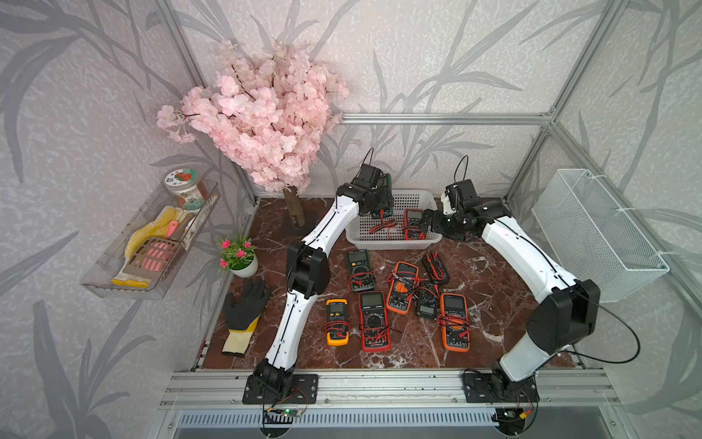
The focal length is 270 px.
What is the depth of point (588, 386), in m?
0.768
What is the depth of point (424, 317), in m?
0.872
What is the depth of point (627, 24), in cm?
70.8
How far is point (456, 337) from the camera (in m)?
0.805
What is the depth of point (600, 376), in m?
0.789
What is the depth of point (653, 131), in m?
0.645
